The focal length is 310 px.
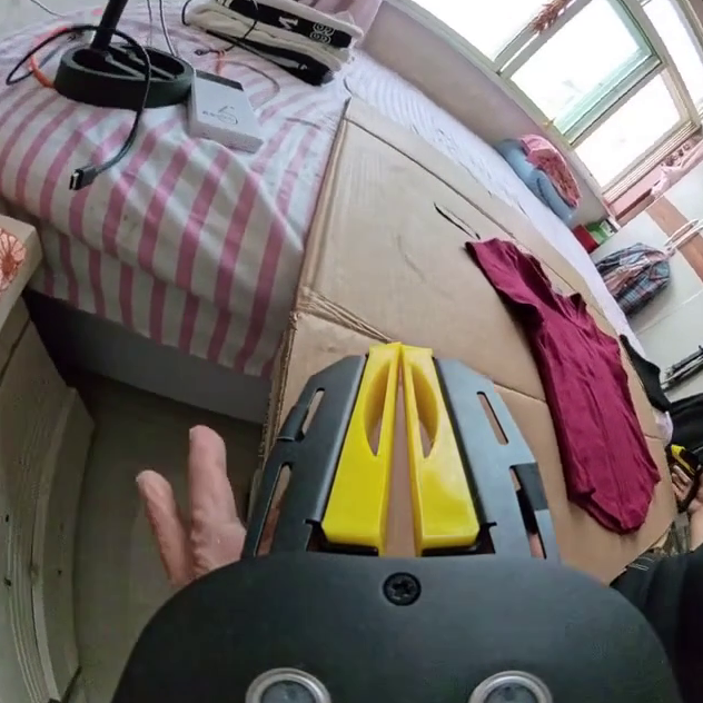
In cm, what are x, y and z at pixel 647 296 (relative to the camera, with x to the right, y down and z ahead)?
(287.9, -54.2, 216.7)

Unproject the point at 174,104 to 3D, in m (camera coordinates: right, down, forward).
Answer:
(-0.265, -0.345, 0.325)

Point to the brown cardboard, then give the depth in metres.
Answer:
(387, 238), 0.438 metres

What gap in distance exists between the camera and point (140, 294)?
0.32m

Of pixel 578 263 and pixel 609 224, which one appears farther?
pixel 609 224

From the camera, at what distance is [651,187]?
233.8 cm

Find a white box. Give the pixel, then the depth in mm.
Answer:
(226, 112), 367 mm

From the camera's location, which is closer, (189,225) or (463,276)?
(189,225)

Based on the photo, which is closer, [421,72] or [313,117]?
[313,117]

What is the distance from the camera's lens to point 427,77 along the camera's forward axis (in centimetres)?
196.2

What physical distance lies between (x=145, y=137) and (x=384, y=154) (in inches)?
20.50

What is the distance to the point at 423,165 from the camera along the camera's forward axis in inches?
29.30

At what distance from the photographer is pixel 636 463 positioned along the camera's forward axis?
22.20 inches

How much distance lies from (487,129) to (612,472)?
302.3 centimetres

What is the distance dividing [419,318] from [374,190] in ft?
0.89

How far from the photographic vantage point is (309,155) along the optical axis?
1.546 feet

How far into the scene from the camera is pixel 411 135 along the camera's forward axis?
0.86m

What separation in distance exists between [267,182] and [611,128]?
13.758 feet

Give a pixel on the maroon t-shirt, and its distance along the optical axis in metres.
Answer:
[578,374], 0.582 metres

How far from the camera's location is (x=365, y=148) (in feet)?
1.95
